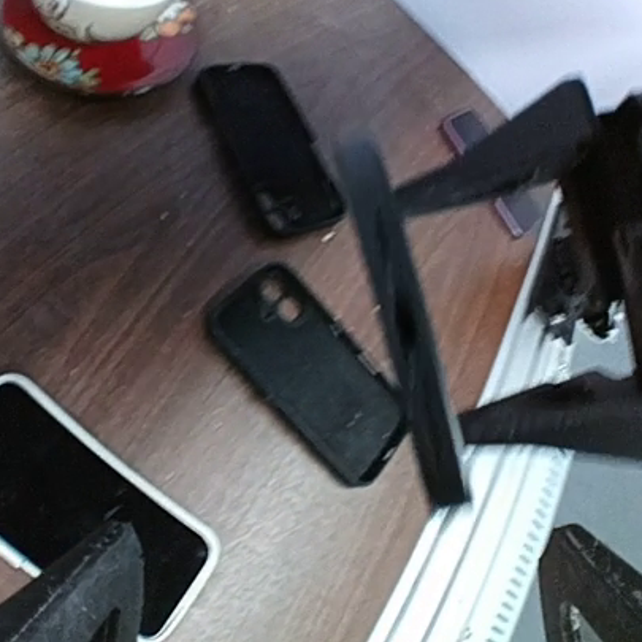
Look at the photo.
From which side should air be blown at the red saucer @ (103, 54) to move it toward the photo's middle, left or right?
left
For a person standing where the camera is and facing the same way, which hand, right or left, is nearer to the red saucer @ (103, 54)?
left
